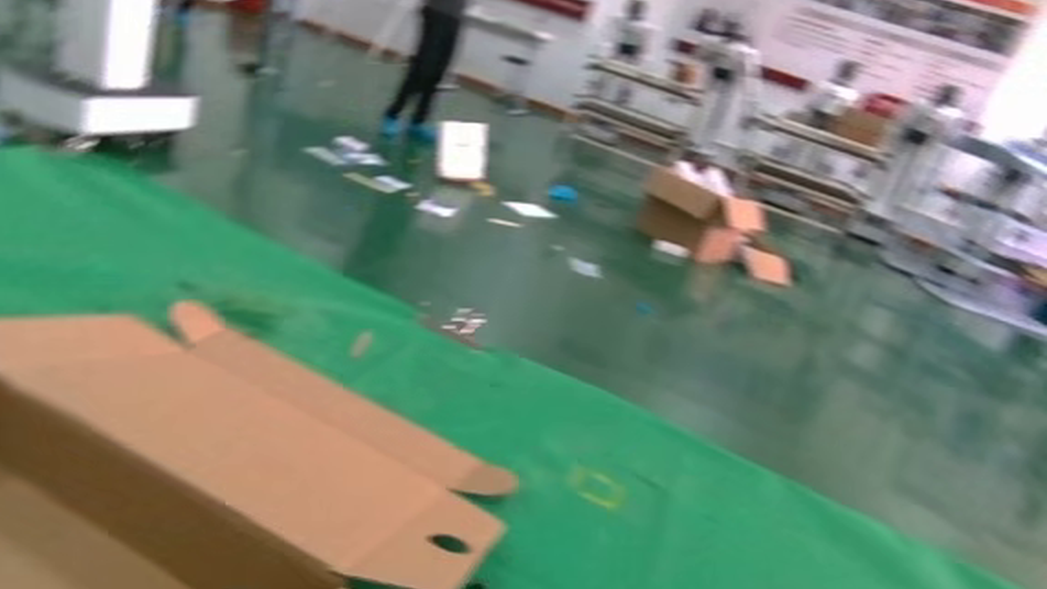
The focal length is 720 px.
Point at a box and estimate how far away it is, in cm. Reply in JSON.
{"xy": [690, 215], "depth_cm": 382.1}
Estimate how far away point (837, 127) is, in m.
5.229
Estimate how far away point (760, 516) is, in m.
0.577
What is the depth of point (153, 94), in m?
2.886
